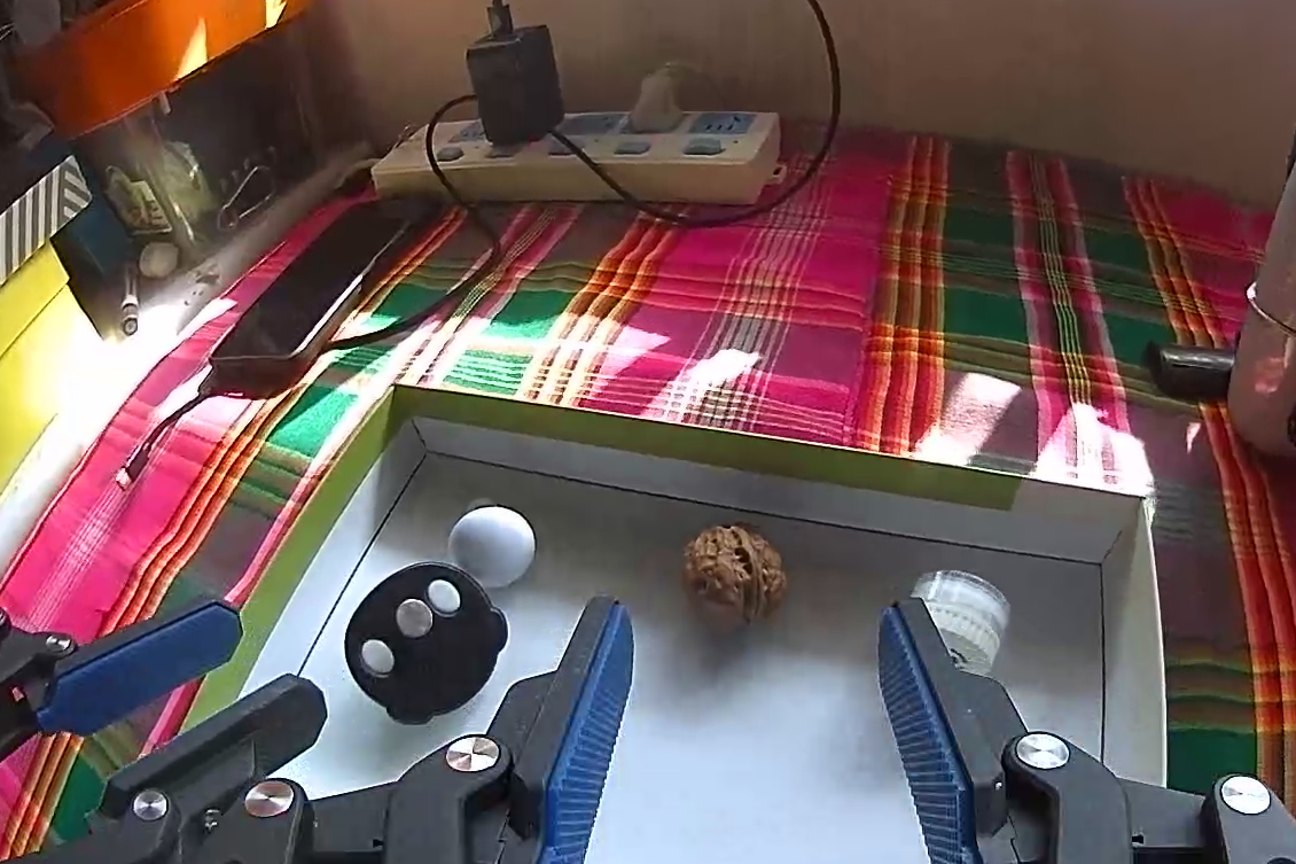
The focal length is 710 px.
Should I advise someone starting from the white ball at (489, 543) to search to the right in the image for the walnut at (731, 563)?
yes
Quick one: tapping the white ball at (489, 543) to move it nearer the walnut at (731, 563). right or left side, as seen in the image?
left
